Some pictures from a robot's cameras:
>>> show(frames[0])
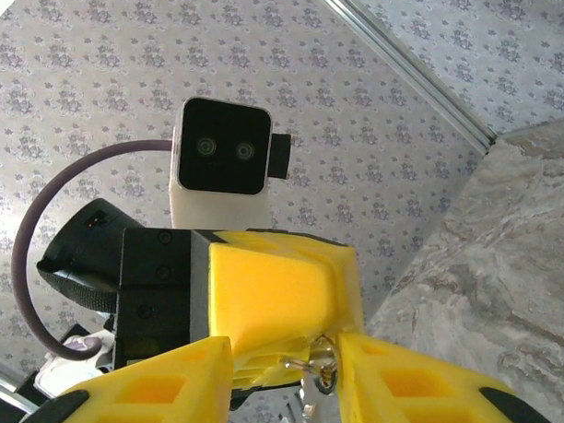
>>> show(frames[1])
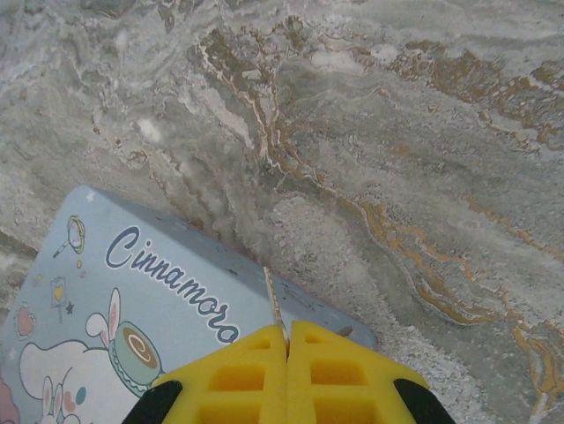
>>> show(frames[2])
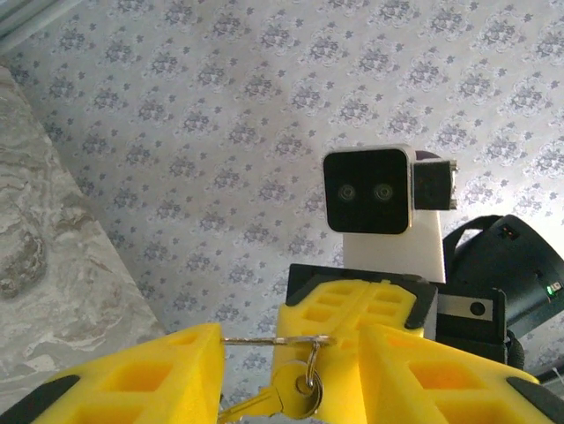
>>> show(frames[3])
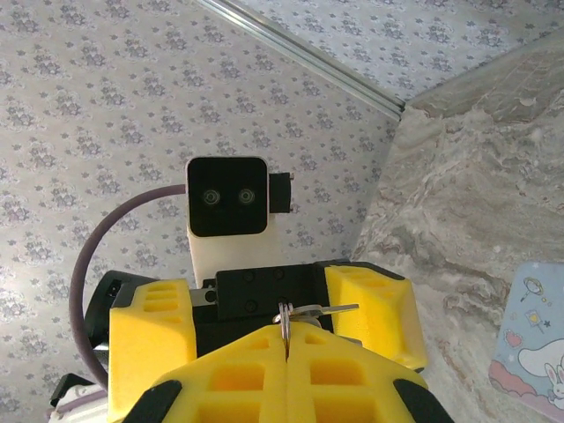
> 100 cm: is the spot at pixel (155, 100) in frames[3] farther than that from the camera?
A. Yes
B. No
B
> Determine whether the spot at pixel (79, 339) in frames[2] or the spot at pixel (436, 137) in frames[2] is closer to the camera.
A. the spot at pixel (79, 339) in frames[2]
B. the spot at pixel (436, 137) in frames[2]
A
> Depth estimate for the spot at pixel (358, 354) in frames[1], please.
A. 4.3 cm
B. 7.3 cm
B
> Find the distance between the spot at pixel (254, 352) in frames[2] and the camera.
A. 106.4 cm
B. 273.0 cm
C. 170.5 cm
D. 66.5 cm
D
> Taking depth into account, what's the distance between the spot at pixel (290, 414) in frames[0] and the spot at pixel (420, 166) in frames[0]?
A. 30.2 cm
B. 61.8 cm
B
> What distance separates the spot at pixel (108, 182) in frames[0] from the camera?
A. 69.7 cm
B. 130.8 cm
A
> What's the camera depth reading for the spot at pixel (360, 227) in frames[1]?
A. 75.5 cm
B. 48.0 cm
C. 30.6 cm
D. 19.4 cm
D
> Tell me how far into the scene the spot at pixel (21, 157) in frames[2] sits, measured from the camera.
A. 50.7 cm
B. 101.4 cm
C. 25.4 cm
A
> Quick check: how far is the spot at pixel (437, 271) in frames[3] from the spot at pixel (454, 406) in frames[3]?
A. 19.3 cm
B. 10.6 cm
A
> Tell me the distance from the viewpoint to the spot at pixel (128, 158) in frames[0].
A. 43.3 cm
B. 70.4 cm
B
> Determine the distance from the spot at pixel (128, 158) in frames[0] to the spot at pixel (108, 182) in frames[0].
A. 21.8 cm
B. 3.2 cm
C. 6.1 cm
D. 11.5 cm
C
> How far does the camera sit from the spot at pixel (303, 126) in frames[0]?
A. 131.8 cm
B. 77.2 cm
B
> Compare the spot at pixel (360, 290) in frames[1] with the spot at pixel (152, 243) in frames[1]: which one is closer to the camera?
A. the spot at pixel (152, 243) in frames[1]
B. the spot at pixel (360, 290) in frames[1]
A
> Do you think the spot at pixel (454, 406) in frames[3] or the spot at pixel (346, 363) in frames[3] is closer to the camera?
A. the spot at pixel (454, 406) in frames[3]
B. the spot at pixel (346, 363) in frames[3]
B
